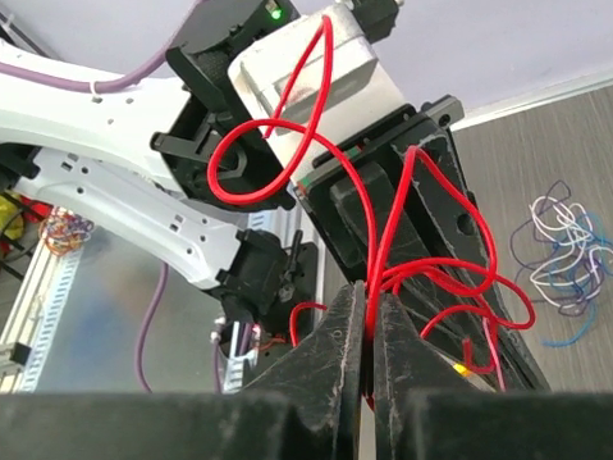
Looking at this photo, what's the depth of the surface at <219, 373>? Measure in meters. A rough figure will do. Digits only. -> 0.70
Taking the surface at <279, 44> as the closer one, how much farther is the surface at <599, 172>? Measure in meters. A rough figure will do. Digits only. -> 0.39
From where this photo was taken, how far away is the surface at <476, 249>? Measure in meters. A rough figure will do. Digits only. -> 0.22
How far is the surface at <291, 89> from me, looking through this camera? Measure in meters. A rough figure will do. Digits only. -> 0.19
